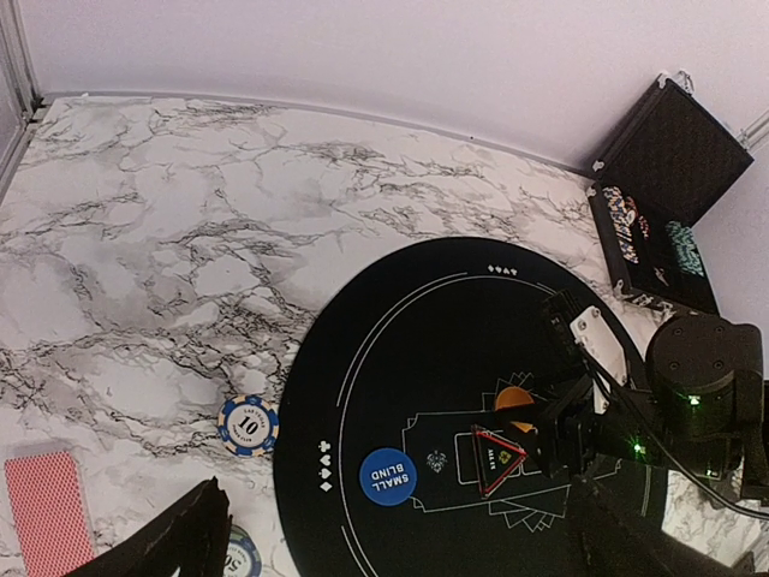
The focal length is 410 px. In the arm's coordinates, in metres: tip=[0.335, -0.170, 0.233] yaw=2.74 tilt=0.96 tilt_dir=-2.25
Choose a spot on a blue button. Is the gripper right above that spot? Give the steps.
Blue button: at (388, 471)
Going straight down, the gripper lands at: (292, 492)
Offset right in the picture ≈ 0.078 m
Offset up in the picture ≈ 0.020 m
Picture right, in the arm's axes = (cos(yaw), sin(yaw)) = (cos(2.74), sin(2.74)) = (-0.920, 0.391)
Picture up, in the arm's axes = (-sin(yaw), cos(yaw)) = (-0.391, -0.920)
Move = offset right * picture right + offset up * picture up = 0.078 * (-0.920, 0.391) + 0.020 * (-0.391, -0.920) = (-0.080, 0.012) m
Target = tip + move = (0.335, -0.170) + (-0.080, 0.012) = (0.255, -0.158) m
Length of the move = sqrt((-0.080)^2 + 0.012^2) = 0.081 m
Lined up (within 0.02 m)? 0.081 >= 0.02, so no
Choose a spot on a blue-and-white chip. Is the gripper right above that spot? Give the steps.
Blue-and-white chip: at (246, 427)
Going straight down, the gripper lands at: (292, 492)
Offset right in the picture ≈ -0.038 m
Offset up in the picture ≈ 0.040 m
Picture right, in the arm's axes = (cos(yaw), sin(yaw)) = (cos(2.74), sin(2.74)) = (-0.920, 0.391)
Picture up, in the arm's axes = (-sin(yaw), cos(yaw)) = (-0.391, -0.920)
Move = offset right * picture right + offset up * picture up = -0.038 * (-0.920, 0.391) + 0.040 * (-0.391, -0.920) = (0.019, -0.052) m
Target = tip + move = (0.335, -0.170) + (0.019, -0.052) = (0.354, -0.222) m
Length of the move = sqrt(0.019^2 + (-0.052)^2) = 0.055 m
Lined up (within 0.02 m)? 0.055 >= 0.02, so no
